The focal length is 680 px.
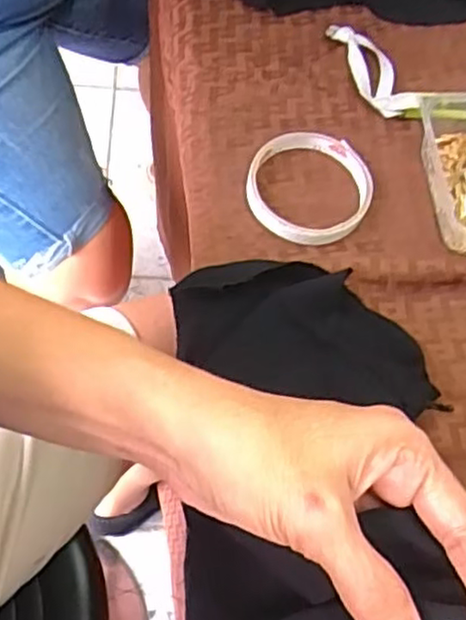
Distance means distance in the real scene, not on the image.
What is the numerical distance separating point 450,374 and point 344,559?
0.837ft

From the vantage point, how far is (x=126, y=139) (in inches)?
57.29

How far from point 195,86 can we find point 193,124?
0.032 meters

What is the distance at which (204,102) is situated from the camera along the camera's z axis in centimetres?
51.0

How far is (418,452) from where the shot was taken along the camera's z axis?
0.821 ft

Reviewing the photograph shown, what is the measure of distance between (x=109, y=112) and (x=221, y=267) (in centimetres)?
107.2

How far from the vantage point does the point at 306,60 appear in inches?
21.18

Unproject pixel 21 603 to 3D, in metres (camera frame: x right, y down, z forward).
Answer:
(-0.171, 0.237, 0.527)

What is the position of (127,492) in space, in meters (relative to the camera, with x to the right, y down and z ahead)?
(-0.136, 0.235, 0.858)

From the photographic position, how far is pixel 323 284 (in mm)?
440

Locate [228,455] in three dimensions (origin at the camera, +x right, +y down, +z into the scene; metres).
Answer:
(-0.002, 0.051, 0.235)

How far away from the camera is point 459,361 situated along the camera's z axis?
0.462 m

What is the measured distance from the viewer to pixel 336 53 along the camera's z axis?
1.793 feet

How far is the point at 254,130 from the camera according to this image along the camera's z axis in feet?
1.648

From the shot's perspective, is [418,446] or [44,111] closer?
[418,446]

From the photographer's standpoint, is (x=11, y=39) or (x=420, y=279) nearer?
(x=420, y=279)

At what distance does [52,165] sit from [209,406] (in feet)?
1.647

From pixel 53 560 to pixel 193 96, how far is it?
0.380 metres

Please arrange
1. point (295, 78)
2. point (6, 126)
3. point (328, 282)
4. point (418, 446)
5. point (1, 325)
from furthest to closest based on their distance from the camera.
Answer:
point (6, 126), point (295, 78), point (328, 282), point (1, 325), point (418, 446)

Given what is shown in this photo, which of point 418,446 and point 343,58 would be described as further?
point 343,58

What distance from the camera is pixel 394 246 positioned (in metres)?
0.475

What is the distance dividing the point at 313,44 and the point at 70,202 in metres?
0.282

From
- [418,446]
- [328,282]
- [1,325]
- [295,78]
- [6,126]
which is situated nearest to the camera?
[418,446]
